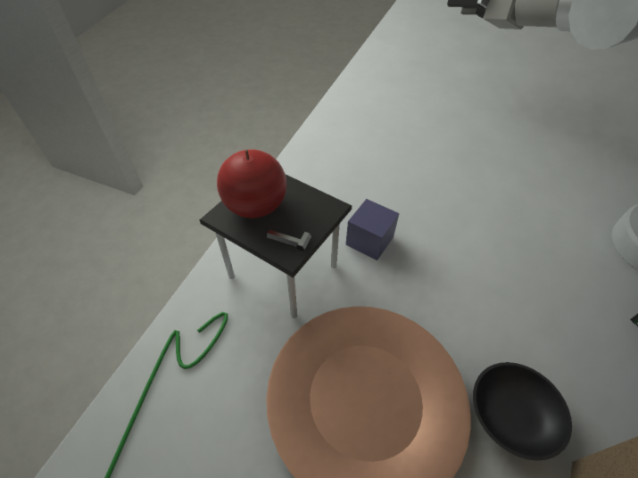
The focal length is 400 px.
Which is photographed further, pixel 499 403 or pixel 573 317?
pixel 573 317

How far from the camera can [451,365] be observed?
0.407 metres

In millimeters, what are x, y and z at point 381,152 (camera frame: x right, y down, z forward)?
(100, -139, 642)

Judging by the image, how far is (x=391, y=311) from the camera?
0.444 metres

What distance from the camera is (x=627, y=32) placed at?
0.474 meters

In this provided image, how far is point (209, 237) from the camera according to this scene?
1.730 metres

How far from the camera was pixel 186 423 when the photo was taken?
1.257ft

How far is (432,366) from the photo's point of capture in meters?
0.410

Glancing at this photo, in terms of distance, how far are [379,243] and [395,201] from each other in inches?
4.55

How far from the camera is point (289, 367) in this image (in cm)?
40.6

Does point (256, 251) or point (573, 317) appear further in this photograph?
point (573, 317)

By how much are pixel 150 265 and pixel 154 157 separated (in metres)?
0.707

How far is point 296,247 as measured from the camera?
0.379 m

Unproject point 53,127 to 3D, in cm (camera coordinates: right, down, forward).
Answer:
(-116.2, -49.2, 172.7)

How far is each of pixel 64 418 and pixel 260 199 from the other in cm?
131.9

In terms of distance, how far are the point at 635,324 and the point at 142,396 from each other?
0.537 metres

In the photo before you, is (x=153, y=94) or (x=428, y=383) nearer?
(x=428, y=383)
